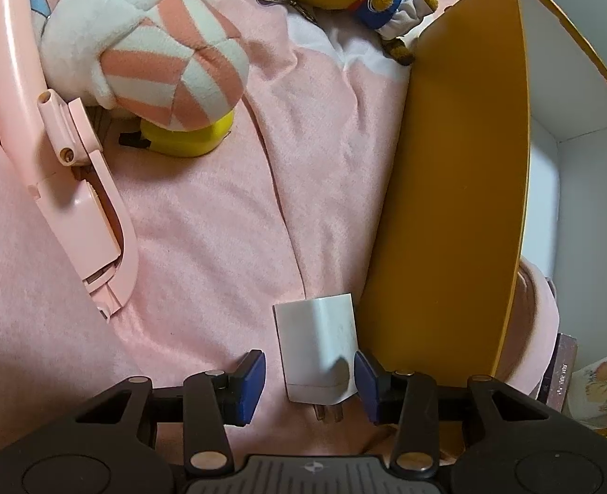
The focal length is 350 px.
The surface at column 39, row 252 and the surface at column 39, row 185 are 3.4 cm apart.
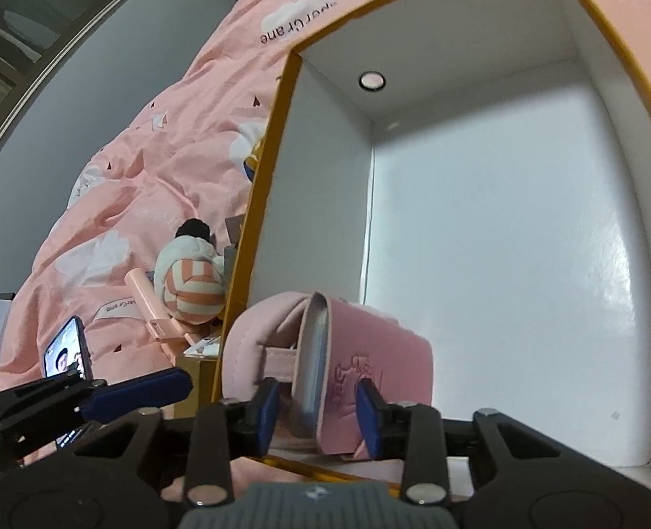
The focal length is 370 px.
The surface at column 184, row 524 and the surface at column 457, row 194 are 26.5 cm apart.
